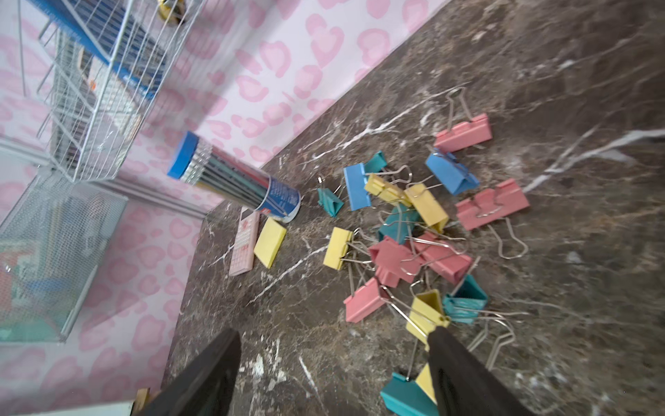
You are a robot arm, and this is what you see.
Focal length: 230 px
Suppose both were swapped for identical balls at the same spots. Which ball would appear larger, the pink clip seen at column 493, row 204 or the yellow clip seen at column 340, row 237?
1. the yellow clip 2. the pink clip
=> 2
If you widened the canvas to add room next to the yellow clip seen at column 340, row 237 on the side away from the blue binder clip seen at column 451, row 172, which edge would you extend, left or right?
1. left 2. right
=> 1
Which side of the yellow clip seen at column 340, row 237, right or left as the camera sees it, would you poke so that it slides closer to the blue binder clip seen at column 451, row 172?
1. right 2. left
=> 2
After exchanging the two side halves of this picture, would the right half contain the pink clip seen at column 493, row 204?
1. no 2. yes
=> 1
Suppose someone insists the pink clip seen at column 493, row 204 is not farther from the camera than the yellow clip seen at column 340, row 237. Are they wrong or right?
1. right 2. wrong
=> 1
